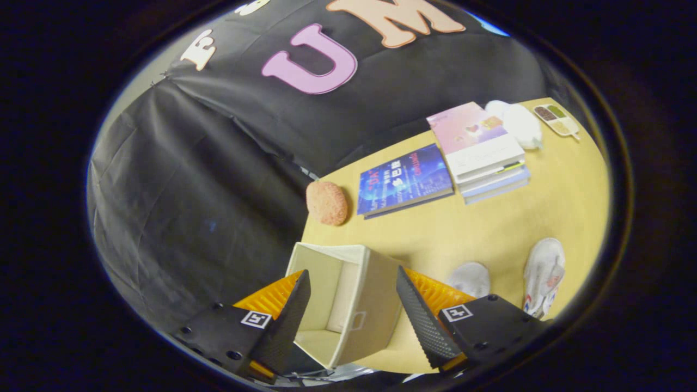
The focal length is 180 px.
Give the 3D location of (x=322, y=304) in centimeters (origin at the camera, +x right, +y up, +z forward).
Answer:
(-8.4, -30.6, 39.3)

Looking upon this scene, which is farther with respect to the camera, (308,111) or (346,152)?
(346,152)

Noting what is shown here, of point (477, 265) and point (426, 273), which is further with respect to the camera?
point (426, 273)

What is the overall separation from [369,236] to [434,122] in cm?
40.4

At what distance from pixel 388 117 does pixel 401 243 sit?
51.8 centimetres

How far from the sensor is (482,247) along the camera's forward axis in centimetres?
27.2

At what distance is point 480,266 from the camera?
250 millimetres

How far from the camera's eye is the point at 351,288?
40.8 centimetres

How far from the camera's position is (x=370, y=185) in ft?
1.71

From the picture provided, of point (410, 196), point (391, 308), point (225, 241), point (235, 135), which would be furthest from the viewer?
point (235, 135)

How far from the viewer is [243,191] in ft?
2.21

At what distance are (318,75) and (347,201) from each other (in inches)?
20.71

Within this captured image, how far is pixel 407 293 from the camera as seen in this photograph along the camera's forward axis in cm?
10.6

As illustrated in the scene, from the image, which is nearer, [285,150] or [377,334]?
[377,334]

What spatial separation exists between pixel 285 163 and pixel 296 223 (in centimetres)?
35.2

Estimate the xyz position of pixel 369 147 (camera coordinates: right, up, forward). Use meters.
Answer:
(0.070, 0.283, 0.743)

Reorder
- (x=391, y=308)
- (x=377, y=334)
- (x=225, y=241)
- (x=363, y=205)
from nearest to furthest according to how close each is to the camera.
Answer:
1. (x=377, y=334)
2. (x=391, y=308)
3. (x=363, y=205)
4. (x=225, y=241)

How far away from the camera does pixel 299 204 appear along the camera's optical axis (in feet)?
2.87

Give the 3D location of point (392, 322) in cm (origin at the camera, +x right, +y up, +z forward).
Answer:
(7.6, -27.5, 27.3)

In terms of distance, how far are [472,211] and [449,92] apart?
1.545 feet

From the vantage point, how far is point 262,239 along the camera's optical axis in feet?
2.28

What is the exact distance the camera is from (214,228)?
0.55 meters

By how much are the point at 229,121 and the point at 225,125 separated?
28mm
